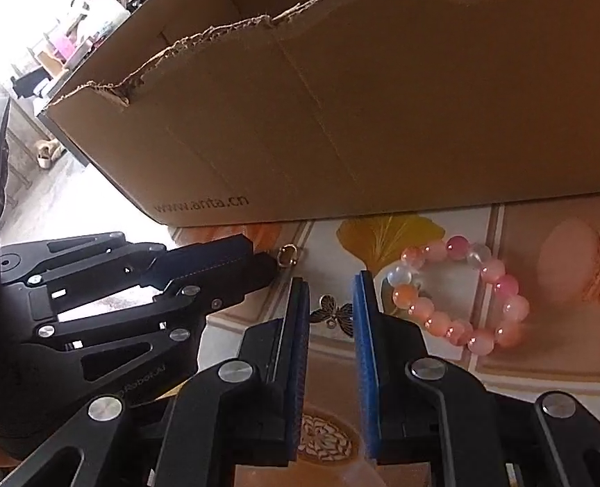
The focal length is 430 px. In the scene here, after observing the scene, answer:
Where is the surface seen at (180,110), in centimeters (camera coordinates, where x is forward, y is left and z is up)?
(16.9, 5.1, 5.5)

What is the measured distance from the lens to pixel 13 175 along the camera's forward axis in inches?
82.66

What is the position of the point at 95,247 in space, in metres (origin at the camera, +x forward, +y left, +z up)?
(0.196, 0.102, -0.004)

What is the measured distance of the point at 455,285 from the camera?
0.529ft

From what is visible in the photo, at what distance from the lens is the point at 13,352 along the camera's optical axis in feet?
0.389

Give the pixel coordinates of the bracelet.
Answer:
(454, 291)

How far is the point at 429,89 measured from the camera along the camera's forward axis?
12.8 centimetres

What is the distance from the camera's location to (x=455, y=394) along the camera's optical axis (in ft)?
0.242

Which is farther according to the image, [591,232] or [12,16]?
[12,16]

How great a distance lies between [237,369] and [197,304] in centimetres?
8.3

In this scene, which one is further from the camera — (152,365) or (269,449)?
(152,365)

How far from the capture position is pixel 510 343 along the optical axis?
13.4 centimetres

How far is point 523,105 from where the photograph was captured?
4.77 inches

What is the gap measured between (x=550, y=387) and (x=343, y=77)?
127 millimetres

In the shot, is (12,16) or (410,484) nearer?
(410,484)

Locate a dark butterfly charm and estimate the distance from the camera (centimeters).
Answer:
(336, 312), 18.2 centimeters

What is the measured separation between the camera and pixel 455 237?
6.44 inches

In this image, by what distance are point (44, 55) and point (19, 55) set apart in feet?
3.222

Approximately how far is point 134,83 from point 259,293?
114mm
